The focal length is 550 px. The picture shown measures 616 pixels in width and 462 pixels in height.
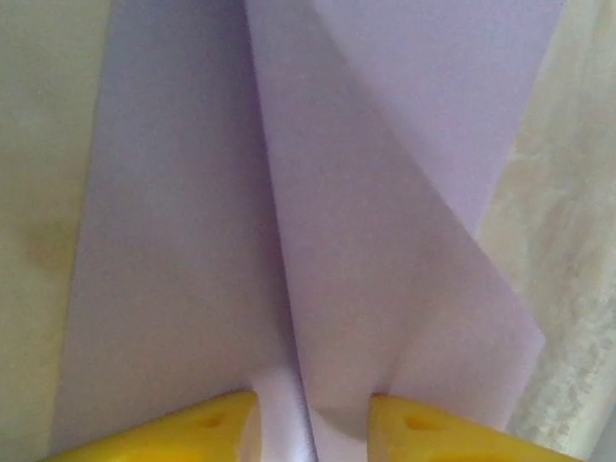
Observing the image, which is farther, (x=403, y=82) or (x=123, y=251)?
(x=403, y=82)

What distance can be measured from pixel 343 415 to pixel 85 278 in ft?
0.188

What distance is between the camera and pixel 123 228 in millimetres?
64

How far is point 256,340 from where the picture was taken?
0.089 meters

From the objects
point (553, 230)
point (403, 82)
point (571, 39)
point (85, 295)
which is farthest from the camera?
point (553, 230)

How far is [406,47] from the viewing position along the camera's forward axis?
84 millimetres

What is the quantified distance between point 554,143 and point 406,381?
93 millimetres

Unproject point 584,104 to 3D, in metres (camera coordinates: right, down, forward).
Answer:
(0.082, -0.038, 0.159)

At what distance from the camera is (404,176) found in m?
0.086

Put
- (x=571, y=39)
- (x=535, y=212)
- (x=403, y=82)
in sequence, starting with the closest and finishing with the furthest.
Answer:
(x=403, y=82)
(x=571, y=39)
(x=535, y=212)

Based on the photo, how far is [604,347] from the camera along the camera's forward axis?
36.2 cm

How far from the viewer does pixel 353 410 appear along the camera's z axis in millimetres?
99

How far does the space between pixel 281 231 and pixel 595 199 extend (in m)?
0.171

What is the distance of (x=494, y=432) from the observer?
0.075 metres

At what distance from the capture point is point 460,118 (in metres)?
0.104

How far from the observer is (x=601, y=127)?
0.586ft

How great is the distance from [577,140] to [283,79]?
0.428ft

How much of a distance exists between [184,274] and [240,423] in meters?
0.023

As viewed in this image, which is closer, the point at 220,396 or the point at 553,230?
the point at 220,396

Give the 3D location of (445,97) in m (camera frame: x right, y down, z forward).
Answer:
(0.025, -0.024, 0.098)

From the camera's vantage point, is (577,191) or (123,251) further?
(577,191)

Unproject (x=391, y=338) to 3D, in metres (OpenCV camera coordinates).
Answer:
(0.014, 0.018, 0.094)
